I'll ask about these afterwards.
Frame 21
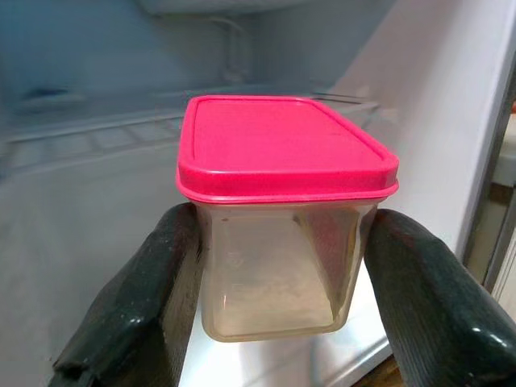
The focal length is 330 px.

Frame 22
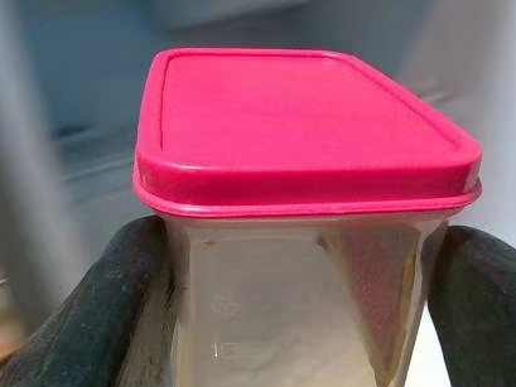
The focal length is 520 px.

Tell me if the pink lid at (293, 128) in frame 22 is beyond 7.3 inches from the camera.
no
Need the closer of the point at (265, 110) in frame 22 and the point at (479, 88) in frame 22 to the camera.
the point at (265, 110) in frame 22
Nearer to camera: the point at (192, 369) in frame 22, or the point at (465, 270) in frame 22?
the point at (465, 270) in frame 22
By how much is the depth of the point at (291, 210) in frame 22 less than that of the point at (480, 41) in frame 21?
6.9 inches
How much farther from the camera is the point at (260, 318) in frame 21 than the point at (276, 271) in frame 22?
0.8 inches
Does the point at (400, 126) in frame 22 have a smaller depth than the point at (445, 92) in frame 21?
yes
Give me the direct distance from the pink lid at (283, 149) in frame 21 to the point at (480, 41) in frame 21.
10.1 inches
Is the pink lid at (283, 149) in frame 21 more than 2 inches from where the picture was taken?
yes
